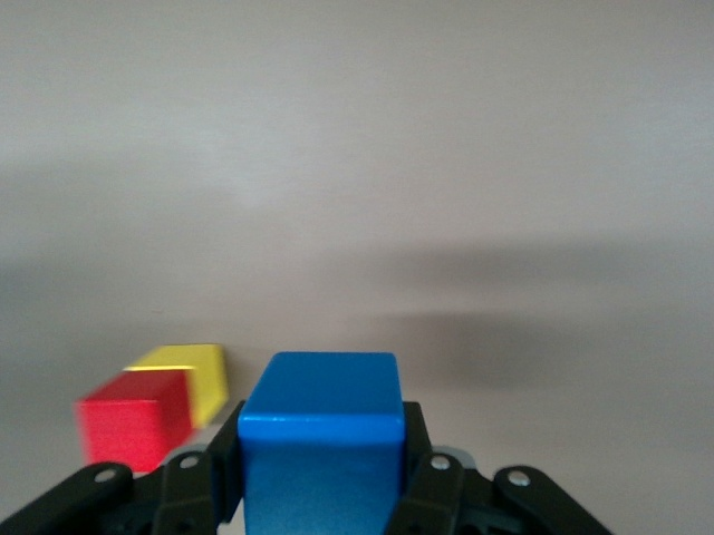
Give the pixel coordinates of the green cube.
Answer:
I don't see the green cube anywhere in the frame.
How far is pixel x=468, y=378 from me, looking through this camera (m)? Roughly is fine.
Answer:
0.34m
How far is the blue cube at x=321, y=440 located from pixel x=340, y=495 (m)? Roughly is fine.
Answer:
0.02m
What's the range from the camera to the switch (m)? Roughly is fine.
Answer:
There isn't a switch in this view.
